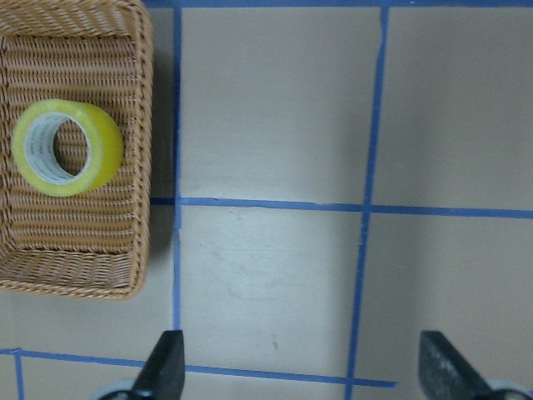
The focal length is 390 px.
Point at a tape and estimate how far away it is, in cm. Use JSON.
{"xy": [37, 125], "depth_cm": 44.4}
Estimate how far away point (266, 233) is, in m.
0.493
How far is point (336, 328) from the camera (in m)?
0.508
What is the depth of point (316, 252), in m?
0.491
